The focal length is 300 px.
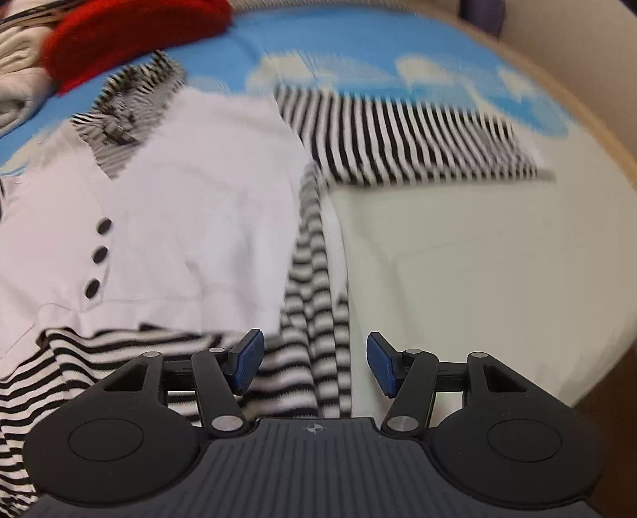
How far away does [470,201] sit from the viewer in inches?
11.62

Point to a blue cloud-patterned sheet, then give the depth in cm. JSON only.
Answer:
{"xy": [358, 51], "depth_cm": 52.9}

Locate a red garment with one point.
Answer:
(131, 32)

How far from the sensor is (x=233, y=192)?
289 mm

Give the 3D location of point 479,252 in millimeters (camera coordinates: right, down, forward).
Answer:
(158, -17, 260)

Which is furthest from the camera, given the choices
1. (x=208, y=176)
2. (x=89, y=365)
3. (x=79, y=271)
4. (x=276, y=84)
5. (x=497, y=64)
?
(x=497, y=64)

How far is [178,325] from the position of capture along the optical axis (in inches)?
8.43

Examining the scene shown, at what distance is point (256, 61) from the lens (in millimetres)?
489

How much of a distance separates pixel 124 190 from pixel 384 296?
1.023ft

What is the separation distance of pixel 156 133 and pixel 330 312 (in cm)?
35.9

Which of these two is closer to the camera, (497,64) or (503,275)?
(503,275)

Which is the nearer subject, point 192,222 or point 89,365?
point 89,365

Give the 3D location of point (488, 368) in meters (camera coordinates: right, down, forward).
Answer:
(0.055, 0.032, 0.081)

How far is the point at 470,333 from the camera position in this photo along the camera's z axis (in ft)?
0.715

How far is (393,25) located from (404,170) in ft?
2.622

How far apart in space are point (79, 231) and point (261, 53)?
0.515m

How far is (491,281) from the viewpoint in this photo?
24.3cm

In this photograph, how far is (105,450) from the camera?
0.132 ft

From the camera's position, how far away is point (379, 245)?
25.9cm
